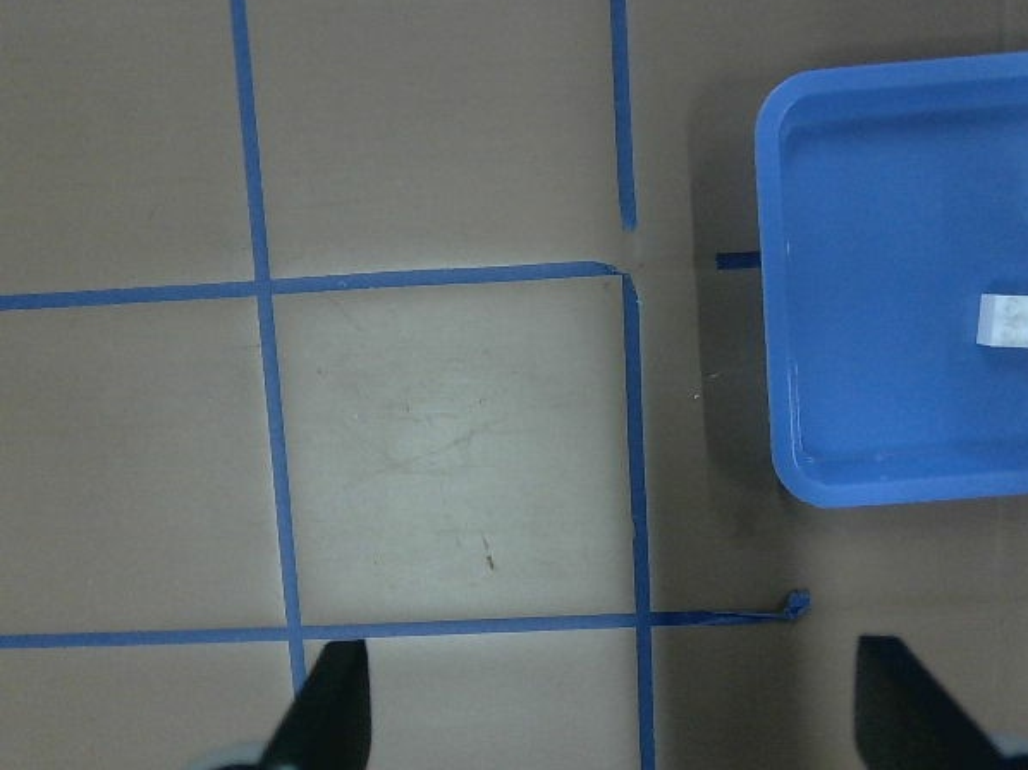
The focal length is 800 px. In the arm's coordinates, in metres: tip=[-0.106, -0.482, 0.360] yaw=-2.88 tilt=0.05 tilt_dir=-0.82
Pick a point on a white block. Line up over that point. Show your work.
White block: pixel (1009, 318)
Where the gripper would land: (590, 407)
Gap right in the image ≈ 0.261 m
Gap up in the image ≈ 0.053 m
Image right, in the arm's axes = (cos(yaw), sin(yaw)) = (cos(-2.88), sin(-2.88)) = (-0.966, -0.259)
Image up, in the arm's axes = (-sin(yaw), cos(yaw)) = (0.259, -0.966)
Move = gap right × image right + gap up × image up = 0.261 × (-0.966, -0.259) + 0.053 × (0.259, -0.966) = (-0.238, -0.119) m
New position = tip + move = (-0.106, -0.482) + (-0.238, -0.119) = (-0.344, -0.601) m
Distance to move = √((-0.238)² + (-0.119)²) = 0.266 m
Lined up before the move (within 0.02 m)? 0.266 ≥ 0.02, so no
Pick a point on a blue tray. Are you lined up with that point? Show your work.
Blue tray: pixel (925, 186)
Where the gripper would land: (590, 407)
Gap right in the image ≈ 0.215 m
Gap up in the image ≈ 0.138 m
Image right, in the arm's axes = (cos(yaw), sin(yaw)) = (cos(-2.88), sin(-2.88)) = (-0.966, -0.259)
Image up, in the arm's axes = (-sin(yaw), cos(yaw)) = (0.259, -0.966)
Move = gap right × image right + gap up × image up = 0.215 × (-0.966, -0.259) + 0.138 × (0.259, -0.966) = (-0.172, -0.189) m
New position = tip + move = (-0.106, -0.482) + (-0.172, -0.189) = (-0.278, -0.671) m
Distance to move = √((-0.172)² + (-0.189)²) = 0.256 m
Lined up (within 0.02 m)? 0.256 ≥ 0.02, so no
